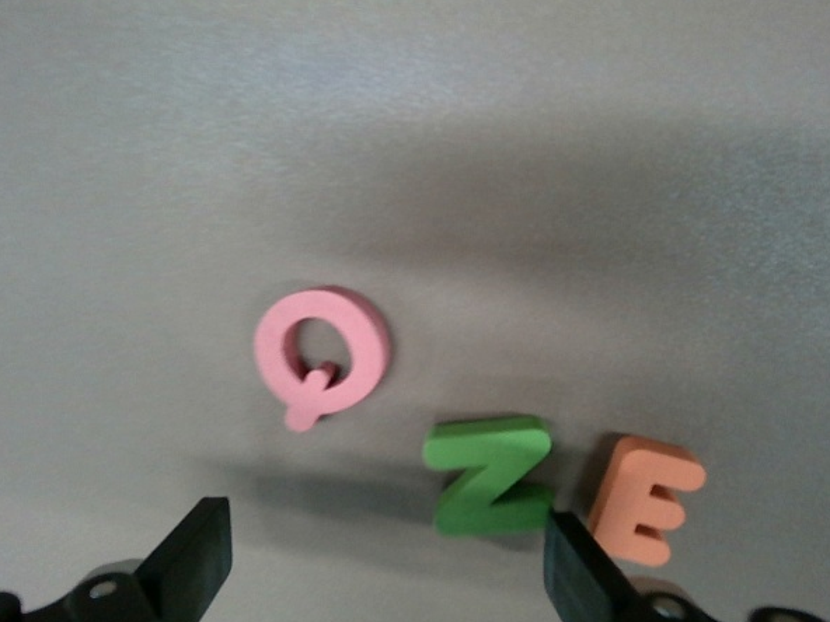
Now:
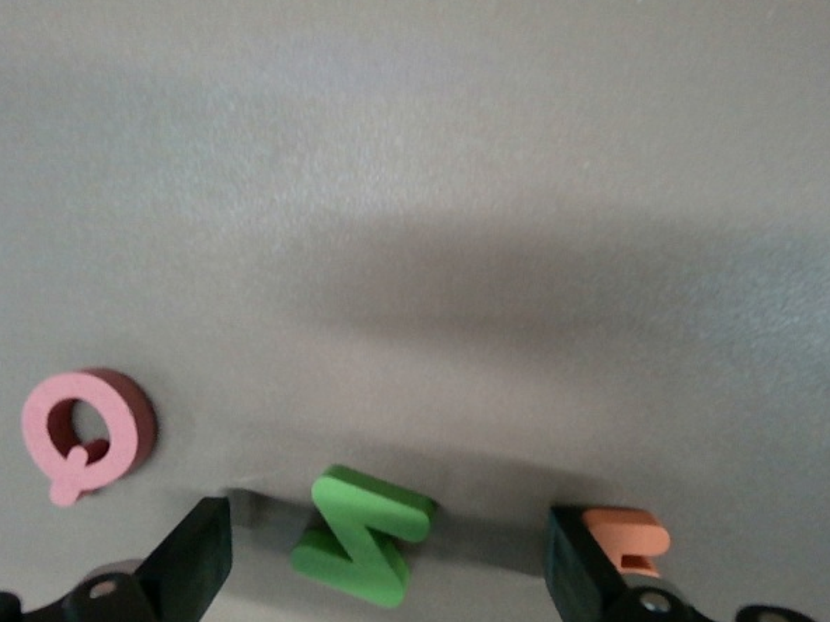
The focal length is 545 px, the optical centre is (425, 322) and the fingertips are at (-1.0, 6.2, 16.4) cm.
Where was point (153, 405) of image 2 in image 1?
[389, 326]
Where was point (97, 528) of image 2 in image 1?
[322, 456]
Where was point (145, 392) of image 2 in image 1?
[381, 313]
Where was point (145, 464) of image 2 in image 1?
[379, 388]
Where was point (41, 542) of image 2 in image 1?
[268, 468]
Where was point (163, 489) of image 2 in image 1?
[392, 414]
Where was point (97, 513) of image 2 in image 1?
[324, 439]
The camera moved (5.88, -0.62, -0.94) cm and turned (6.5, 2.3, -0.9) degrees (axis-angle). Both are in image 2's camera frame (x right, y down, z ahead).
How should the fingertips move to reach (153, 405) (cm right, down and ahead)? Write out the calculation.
Match in image 1: (389, 326)
Lens distortion: small
Corrected for the turn = (389, 326) rotated by (-6.5, -2.3, 0.9) degrees = (366, 388)
Disparity in x = 366 - 153 = 213 px
Pixels from centre = 366 - 425 = -59 px
Depth = (focal length * move right - pixels from centre * move ahead) / disparity = (545 * 5.88 - (-59) * (-0.94)) / 213 = (3204.6 - 55.46) / 213 = 3149.14 / 213 = 14.8 cm
Right of the camera = (x - centre x) * depth / focal length = (153 - 425) * 14.8 / 545 = -7.4 cm
Down from the camera = (y - centre y) * depth / focal length = (405 - 322) * 14.8 / 545 = 2.3 cm
From the fingertips = (right, down, depth) - fingertips = (-7.4, 2.3, 14.8) - (-1.0, 6.2, 16.4) = (-6.4, -3.9, -1.6) cm
Between the fingers? no
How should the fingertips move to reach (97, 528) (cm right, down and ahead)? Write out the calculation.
Match in image 1: (322, 456)
Lens distortion: small
Corrected for the turn = (322, 456) rotated by (-6.5, -2.3, 0.9) degrees = (292, 523)
Disparity in x = 292 - 97 = 195 px
Pixels from centre = 292 - 425 = -133 px
Depth = (focal length * move right - pixels from centre * move ahead) / disparity = (545 * 5.88 - (-133) * (-0.94)) / 195 = (3204.6 - 125.02) / 195 = 3079.58 / 195 = 15.8 cm
Right of the camera ~ -9.6 cm
Down from the camera ~ 6.1 cm
From the fingertips = (right, down, depth) - fingertips = (-9.6, 6.1, 15.8) - (-1.0, 6.2, 16.4) = (-8.6, -0.1, -0.6) cm
Between the fingers? no
